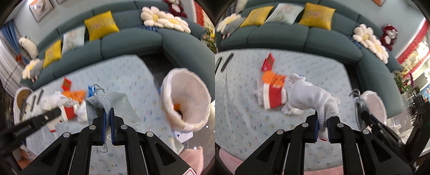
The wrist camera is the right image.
Which is closer to the camera if you compare the spot at pixel [276, 53] and the red-and-white wrapper @ [272, 97]?

The red-and-white wrapper @ [272, 97].

How far off is the orange packet @ [272, 78] from the red box @ [268, 63] (m)?

0.085 m.

Which object, the teal corner sofa @ [295, 36] or the red box @ [268, 63], has more distance to the camera?

The teal corner sofa.

Is the spot at pixel [370, 76] more than 0.4 m from where the picture was taken? Answer yes or no.

Yes.

